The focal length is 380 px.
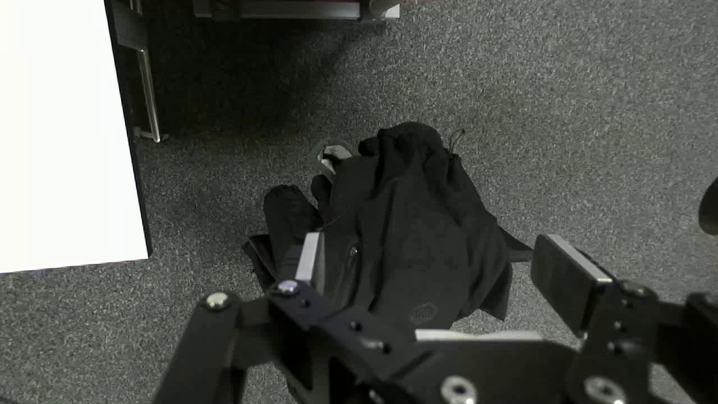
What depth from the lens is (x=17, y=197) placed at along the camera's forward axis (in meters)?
0.508

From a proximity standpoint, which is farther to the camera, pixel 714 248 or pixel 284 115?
pixel 714 248

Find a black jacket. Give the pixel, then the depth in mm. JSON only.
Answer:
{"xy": [415, 235], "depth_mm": 604}

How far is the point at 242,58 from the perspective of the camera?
3.919ft

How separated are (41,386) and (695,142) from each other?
2829mm

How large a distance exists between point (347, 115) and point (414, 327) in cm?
85.4

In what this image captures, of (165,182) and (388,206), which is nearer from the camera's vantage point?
(388,206)

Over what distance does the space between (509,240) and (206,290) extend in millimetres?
1078

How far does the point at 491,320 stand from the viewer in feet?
5.799

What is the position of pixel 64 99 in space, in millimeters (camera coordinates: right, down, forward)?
(-367, -131, 489)

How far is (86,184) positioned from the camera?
20.61 inches

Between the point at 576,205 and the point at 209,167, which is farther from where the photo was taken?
the point at 576,205

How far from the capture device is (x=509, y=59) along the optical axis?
141.6 cm

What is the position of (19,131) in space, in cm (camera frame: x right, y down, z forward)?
(-42.2, -8.9, 48.7)

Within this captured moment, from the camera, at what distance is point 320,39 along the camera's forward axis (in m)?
1.235

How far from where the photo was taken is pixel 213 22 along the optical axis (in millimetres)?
1147

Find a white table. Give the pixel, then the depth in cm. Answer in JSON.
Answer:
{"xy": [62, 141], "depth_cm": 50.1}

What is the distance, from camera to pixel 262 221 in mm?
1361

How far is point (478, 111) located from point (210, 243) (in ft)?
3.576
